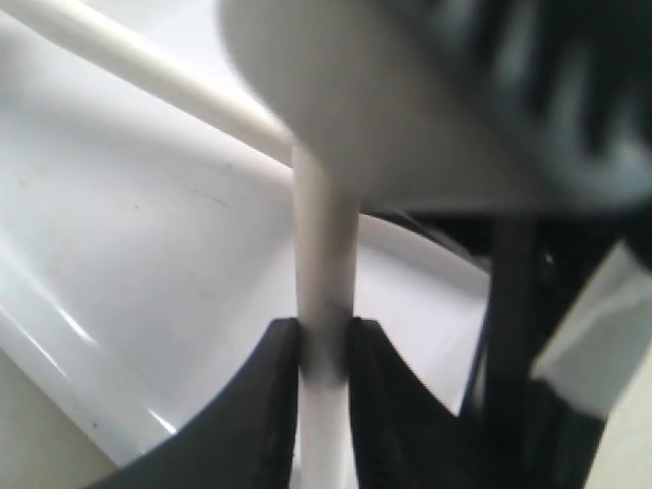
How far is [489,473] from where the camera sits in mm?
62

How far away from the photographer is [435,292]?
206 millimetres

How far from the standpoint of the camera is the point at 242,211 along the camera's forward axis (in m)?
0.180

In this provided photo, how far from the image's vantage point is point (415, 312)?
20.0cm

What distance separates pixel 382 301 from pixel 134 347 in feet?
0.297

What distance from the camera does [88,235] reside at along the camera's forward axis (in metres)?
0.158

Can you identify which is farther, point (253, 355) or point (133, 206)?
point (133, 206)

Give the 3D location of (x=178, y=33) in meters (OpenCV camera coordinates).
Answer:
(-0.053, -0.069, 0.184)

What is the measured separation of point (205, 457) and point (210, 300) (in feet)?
0.351

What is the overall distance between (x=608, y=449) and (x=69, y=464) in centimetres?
21.8

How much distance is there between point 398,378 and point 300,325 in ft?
0.091

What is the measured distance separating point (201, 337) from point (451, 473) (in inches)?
4.62

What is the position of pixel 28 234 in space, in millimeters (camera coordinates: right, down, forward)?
(-88, 4, 151)

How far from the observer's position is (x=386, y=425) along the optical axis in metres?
0.075

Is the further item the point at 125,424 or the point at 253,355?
the point at 125,424

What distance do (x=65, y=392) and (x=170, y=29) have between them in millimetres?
126

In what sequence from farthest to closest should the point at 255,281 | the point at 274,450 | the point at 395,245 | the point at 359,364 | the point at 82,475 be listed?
the point at 395,245
the point at 255,281
the point at 82,475
the point at 359,364
the point at 274,450

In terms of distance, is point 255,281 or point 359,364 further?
point 255,281

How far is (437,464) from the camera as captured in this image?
0.211 ft

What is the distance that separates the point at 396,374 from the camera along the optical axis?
90 mm

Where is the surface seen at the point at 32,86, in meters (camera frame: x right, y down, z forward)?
(-0.093, -0.043, 0.161)

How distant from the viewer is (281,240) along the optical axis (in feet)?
0.602

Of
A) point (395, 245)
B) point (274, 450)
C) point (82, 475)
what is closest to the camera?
point (274, 450)
